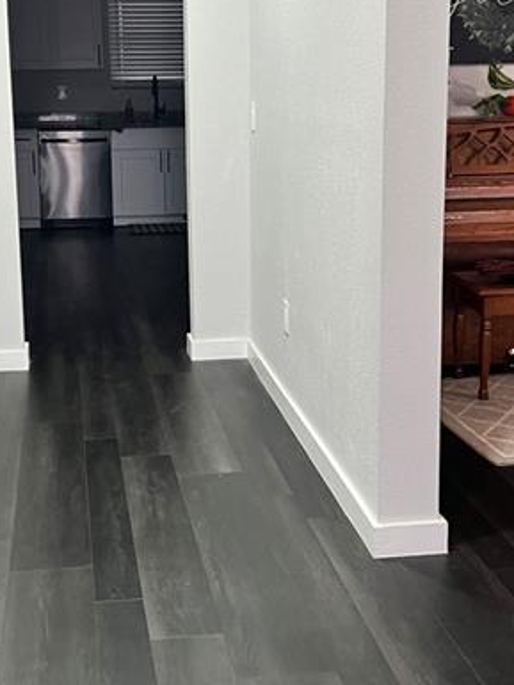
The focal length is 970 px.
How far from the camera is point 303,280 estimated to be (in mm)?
3526

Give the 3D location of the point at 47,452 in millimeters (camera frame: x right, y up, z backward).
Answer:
(-758, -397, -3495)

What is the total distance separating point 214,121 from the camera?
4381 millimetres

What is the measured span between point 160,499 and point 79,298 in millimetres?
2942

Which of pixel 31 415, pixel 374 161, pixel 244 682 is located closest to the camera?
pixel 244 682

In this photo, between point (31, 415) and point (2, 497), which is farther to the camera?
point (31, 415)

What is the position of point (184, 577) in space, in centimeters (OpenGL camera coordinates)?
(-20, -63, -266)

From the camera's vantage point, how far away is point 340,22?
9.34 ft

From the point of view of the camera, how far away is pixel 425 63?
2509 millimetres

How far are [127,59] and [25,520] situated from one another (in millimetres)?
6395

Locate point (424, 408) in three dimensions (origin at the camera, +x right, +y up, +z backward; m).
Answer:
(0.46, -0.18, -2.75)

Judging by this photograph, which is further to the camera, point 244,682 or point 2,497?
point 2,497

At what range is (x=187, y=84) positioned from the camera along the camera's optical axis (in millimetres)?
4356

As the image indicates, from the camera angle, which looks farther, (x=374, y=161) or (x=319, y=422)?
(x=319, y=422)

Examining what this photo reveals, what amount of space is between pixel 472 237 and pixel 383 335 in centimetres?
147

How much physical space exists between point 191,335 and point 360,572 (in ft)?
7.03

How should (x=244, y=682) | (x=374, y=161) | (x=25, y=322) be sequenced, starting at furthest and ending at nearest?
(x=25, y=322)
(x=374, y=161)
(x=244, y=682)

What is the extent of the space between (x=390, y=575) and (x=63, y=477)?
3.86 ft

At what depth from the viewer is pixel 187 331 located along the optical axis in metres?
5.14

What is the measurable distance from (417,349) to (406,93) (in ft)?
2.27

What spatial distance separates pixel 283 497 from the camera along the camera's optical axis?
3.16 m

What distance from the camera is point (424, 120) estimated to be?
2.56 m

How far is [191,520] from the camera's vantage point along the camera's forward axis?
2.99 metres
